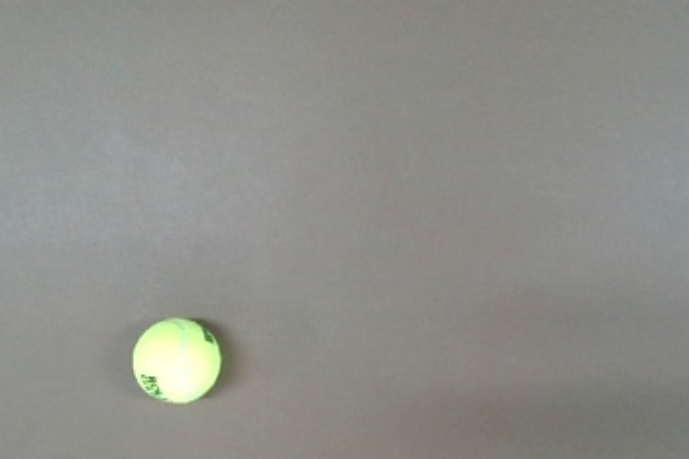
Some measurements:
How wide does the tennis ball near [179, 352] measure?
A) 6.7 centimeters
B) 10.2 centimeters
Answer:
A) 6.7 centimeters
